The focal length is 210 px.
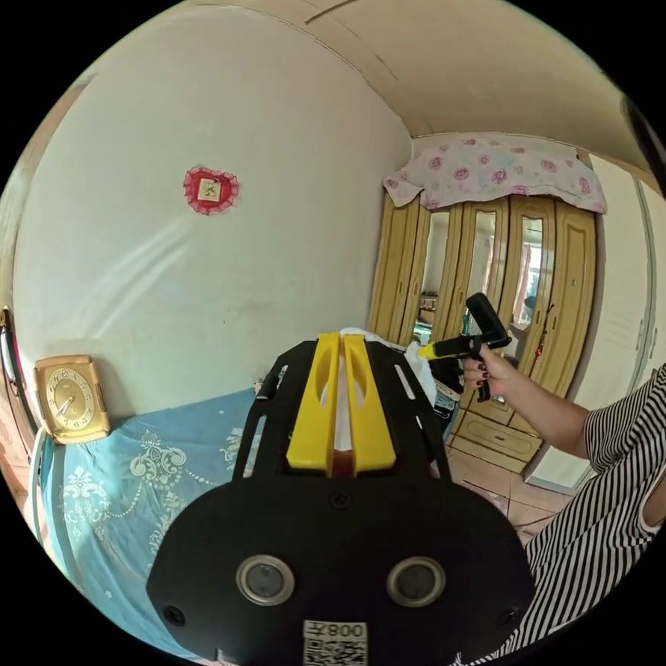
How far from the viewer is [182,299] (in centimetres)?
83.0

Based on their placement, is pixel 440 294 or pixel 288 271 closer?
pixel 288 271

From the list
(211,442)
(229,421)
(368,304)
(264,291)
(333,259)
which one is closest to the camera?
(211,442)

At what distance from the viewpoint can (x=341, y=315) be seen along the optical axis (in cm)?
165.9

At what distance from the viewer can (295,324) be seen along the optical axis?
1.355 metres

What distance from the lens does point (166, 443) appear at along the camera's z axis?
2.130 ft

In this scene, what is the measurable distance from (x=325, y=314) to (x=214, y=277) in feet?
2.664

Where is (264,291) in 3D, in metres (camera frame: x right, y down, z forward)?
(-0.385, -0.230, 1.133)

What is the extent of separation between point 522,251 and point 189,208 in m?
2.064

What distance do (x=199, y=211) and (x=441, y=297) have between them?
5.475 feet

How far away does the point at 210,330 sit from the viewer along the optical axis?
3.171ft

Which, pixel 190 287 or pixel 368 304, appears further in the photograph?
pixel 368 304

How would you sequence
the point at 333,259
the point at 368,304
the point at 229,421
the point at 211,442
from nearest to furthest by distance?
the point at 211,442 < the point at 229,421 < the point at 333,259 < the point at 368,304

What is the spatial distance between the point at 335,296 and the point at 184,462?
1.361 m

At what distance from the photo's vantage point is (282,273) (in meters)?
1.188

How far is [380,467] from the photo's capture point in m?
0.059

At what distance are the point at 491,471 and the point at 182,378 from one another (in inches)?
92.18

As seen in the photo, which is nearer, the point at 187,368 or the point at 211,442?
the point at 211,442

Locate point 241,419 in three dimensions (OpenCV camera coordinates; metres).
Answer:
(-0.454, 0.418, 0.923)

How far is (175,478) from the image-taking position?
1.691ft

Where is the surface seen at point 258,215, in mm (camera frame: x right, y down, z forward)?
(-395, -614, 973)

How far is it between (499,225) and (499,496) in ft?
6.845

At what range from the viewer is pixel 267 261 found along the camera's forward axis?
109.4cm
